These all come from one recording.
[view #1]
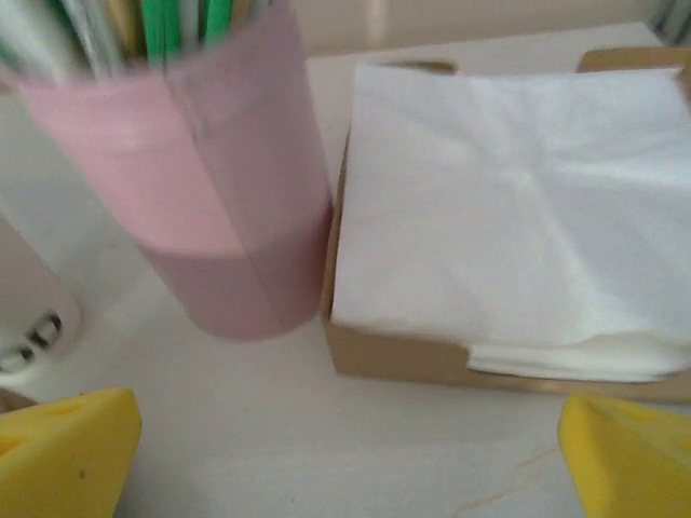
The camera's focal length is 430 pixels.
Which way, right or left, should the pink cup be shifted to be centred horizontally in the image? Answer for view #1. right
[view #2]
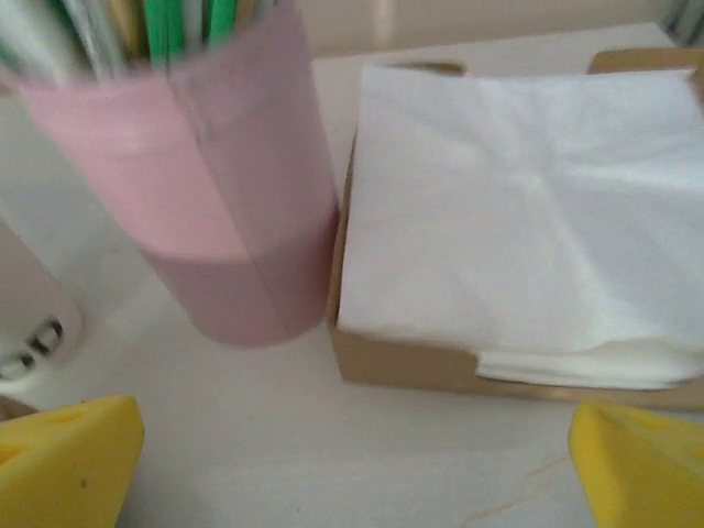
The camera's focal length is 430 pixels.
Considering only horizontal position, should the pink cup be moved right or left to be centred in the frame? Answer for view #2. right
